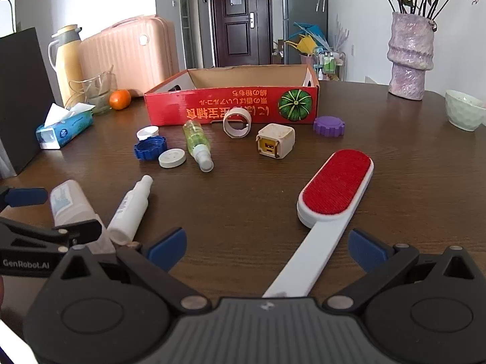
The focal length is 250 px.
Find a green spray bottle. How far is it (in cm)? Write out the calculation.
Pixel: (196, 137)
Edges: (187, 149), (209, 143)
Size in pixels = √((209 - 187)² + (149 - 143)²) = 23 px
Actual size ≈ 3.2 cm
Depth = focal length × actual size / size in pixels = 250 × 3.2 / 23 = 34.8 cm
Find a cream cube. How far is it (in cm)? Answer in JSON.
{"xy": [276, 141], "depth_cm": 32.7}
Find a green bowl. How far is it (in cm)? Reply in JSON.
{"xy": [463, 110], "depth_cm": 40.6}
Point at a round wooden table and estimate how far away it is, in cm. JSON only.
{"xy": [418, 180], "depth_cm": 29.0}
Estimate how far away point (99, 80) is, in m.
0.563
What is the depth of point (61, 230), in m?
0.127
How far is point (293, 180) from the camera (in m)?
0.302
